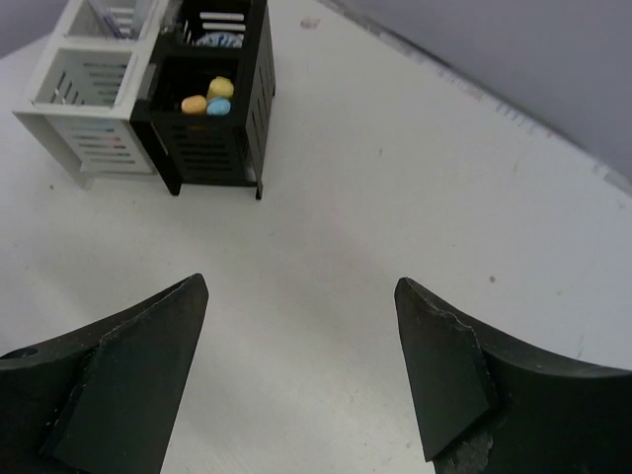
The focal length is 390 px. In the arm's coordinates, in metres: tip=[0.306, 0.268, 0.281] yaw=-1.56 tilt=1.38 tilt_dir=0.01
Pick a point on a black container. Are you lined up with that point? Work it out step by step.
Black container: pixel (192, 148)
Spot straight below the gripper: (303, 385)
Gap right in the image ≈ -0.121 m
Gap up in the image ≈ 0.216 m
Image right, in the arm's axes = (cos(yaw), sin(yaw)) = (cos(-1.56), sin(-1.56)) = (0.011, -1.000)
Image up, in the arm's axes = (-sin(yaw), cos(yaw)) = (1.000, 0.011)
Move = gap right * image right + gap up * image up = -0.121 * (0.011, -1.000) + 0.216 * (1.000, 0.011) = (0.215, 0.123) m
Goal = tip + move = (0.306, 0.268) + (0.215, 0.123) = (0.521, 0.391) m
Distance to move = sqrt(0.215^2 + 0.123^2) = 0.248 m
Lined up (within 0.02 m)? 0.248 >= 0.02, so no
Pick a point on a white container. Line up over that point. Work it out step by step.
White container: pixel (75, 94)
Spot straight below the gripper: (303, 385)
Gap right in the image ≈ -0.254 m
Gap up in the image ≈ 0.279 m
Image right, in the arm's axes = (cos(yaw), sin(yaw)) = (cos(-1.56), sin(-1.56)) = (0.011, -1.000)
Image up, in the arm's axes = (-sin(yaw), cos(yaw)) = (1.000, 0.011)
Move = gap right * image right + gap up * image up = -0.254 * (0.011, -1.000) + 0.279 * (1.000, 0.011) = (0.276, 0.257) m
Goal = tip + move = (0.306, 0.268) + (0.276, 0.257) = (0.582, 0.525) m
Distance to move = sqrt(0.276^2 + 0.257^2) = 0.377 m
Lined up before moving (within 0.02 m)? 0.377 >= 0.02, so no
